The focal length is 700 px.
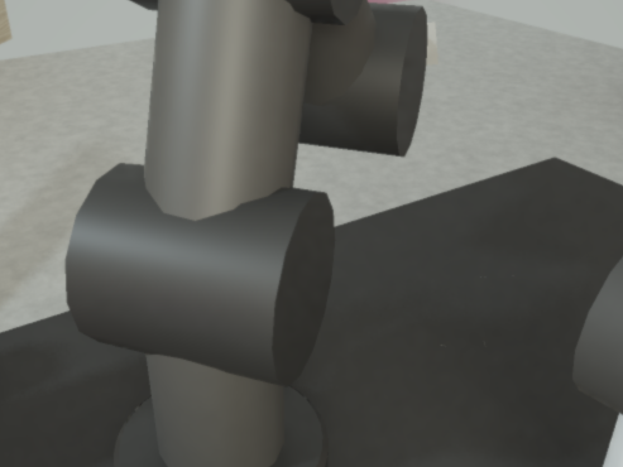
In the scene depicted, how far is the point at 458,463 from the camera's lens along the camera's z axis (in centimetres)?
48.7

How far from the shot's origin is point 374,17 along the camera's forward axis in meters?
0.475

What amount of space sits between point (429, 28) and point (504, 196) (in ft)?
0.895

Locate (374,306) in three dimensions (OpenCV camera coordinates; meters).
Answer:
(0.058, 0.067, 0.648)

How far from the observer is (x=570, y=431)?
1.692 ft

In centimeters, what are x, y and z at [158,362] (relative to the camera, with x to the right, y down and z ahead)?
(-8.5, 7.2, 38.7)

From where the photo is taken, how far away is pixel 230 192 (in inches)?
13.67

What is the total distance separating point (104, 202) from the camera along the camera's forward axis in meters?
0.362

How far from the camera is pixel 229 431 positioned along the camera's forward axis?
40.1 cm

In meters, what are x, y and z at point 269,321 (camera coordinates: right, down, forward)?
(-0.020, 0.041, 0.330)

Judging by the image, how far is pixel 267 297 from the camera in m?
0.328

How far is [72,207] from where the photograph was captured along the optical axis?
2664 millimetres

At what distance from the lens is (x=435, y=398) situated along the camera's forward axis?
0.543m
